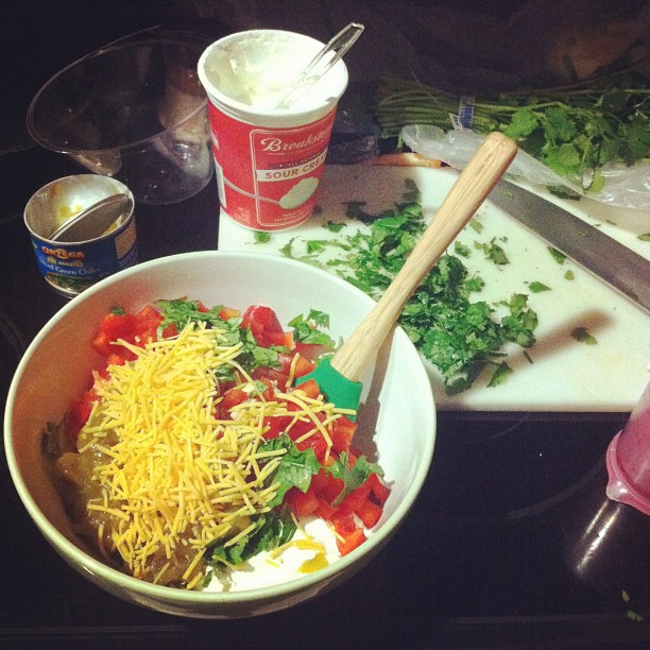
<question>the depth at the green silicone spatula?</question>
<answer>Its depth is about 0.639 meters.</answer>
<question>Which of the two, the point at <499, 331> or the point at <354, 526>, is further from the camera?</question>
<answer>Farther: the point at <499, 331></answer>
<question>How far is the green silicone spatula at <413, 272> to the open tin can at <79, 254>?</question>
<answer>Approximately 0.232 meters.</answer>
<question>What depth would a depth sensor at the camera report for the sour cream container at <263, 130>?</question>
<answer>Its depth is about 0.685 meters.</answer>
